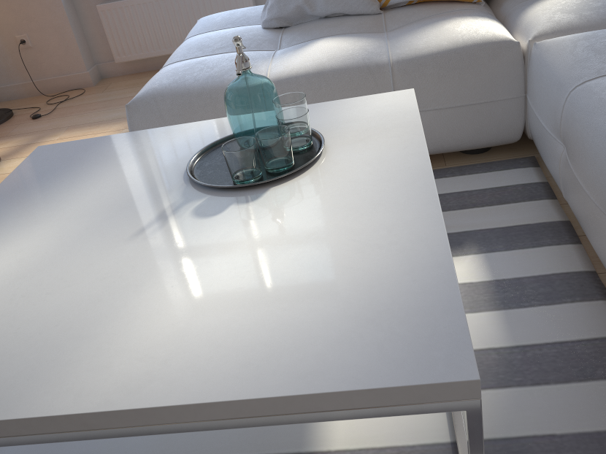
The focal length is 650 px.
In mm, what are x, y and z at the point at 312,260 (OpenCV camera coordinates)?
(16, 58, 1102)

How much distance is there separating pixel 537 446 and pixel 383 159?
2.12ft

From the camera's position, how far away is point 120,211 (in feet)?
4.63

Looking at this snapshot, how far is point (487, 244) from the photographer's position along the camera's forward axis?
180 cm

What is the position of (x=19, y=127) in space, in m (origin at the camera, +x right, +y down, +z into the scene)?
(-1.59, -0.56, 3.66)

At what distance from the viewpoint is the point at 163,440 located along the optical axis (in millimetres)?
1397

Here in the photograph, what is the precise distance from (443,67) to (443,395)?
4.85 ft

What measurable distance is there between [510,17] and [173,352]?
1883 millimetres

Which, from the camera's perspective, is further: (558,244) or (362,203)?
(558,244)

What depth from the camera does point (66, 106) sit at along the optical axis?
3835mm

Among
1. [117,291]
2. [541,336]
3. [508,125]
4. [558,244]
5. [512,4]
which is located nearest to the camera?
[117,291]

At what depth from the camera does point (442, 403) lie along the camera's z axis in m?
0.83

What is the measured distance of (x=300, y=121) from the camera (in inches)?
57.9

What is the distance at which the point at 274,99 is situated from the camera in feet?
4.90

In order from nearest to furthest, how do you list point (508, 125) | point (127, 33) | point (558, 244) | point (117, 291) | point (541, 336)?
point (117, 291) → point (541, 336) → point (558, 244) → point (508, 125) → point (127, 33)

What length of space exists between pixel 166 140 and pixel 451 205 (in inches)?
35.1

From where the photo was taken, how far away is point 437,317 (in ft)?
3.01

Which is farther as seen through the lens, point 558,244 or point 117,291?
point 558,244

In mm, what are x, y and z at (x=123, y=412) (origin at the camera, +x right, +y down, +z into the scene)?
(-243, 252, 873)

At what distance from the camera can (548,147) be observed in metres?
1.87

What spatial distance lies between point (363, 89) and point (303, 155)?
0.73 m

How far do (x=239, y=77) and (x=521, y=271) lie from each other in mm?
865

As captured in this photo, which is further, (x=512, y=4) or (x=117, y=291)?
(x=512, y=4)
